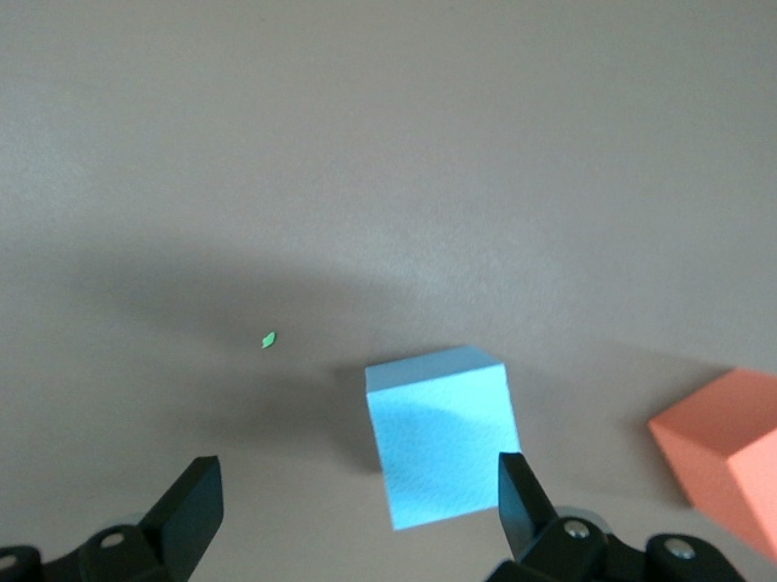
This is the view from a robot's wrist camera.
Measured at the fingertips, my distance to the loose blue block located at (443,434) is two inches.
